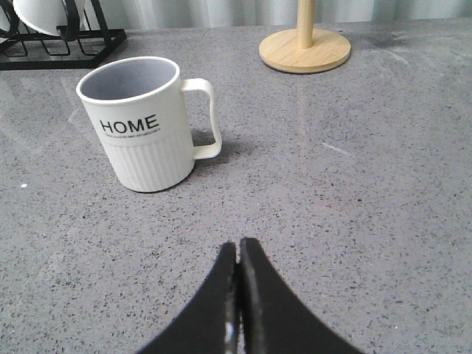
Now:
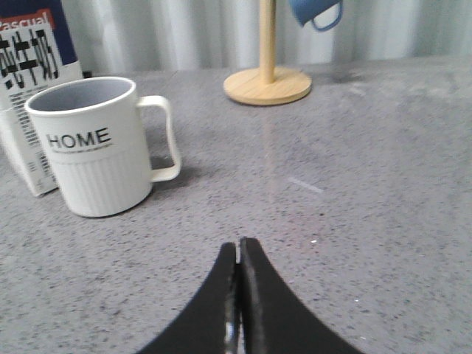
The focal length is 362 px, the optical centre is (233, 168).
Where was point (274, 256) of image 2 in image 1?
[313, 241]
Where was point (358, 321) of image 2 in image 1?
[392, 311]
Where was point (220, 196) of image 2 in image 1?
[259, 175]
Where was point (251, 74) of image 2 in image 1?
[288, 37]
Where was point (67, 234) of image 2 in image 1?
[121, 208]
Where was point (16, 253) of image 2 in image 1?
[78, 224]
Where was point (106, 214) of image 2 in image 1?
[155, 190]
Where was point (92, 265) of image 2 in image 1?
[147, 240]
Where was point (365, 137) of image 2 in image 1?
[406, 115]
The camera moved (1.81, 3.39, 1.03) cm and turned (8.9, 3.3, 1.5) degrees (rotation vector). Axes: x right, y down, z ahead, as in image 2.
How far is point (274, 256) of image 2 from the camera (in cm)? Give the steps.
Match in image 1: (313, 241)
Lens distortion: small
Without the rotation = (313, 241) rotated by (-8.9, -3.3, -1.5) degrees = (297, 299)
Parallax in y = 299 − 256 = 43 px
Pixels from centre = 299 − 168 = 131 px
Depth = (focal length × move down − pixels from centre × move ahead) ÷ parallax = (362 × 3.39 − 131 × 1.03) ÷ 43 = (1227.18 − 134.93) ÷ 43 = 1092.25 ÷ 43 = 25.4 cm
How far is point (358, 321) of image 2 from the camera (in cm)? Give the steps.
Match in image 1: (392, 311)
Lens distortion: small
Without the rotation = (392, 311) rotated by (-8.9, -3.3, -1.5) degrees = (383, 372)
Parallax in y = 372 − 321 = 51 px
Pixels from centre = 372 − 168 = 204 px
Depth = (focal length × move down − pixels from centre × move ahead) ÷ parallax = (362 × 3.39 − 204 × 1.03) ÷ 51 = (1227.18 − 210.12) ÷ 51 = 1017.06 ÷ 51 = 19.9 cm
